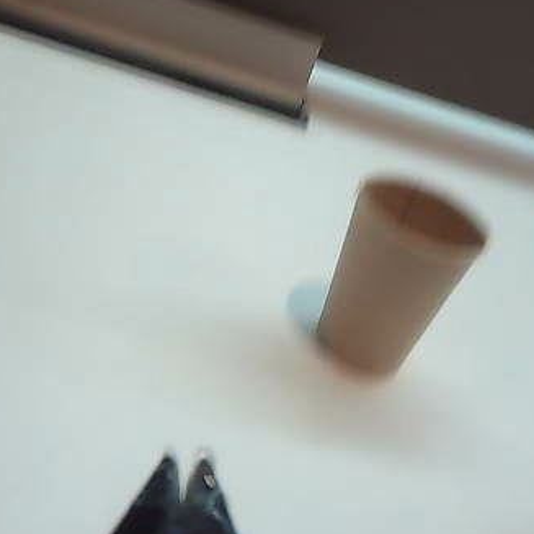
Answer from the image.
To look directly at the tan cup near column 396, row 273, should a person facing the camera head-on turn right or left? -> left
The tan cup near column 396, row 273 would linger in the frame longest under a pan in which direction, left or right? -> right
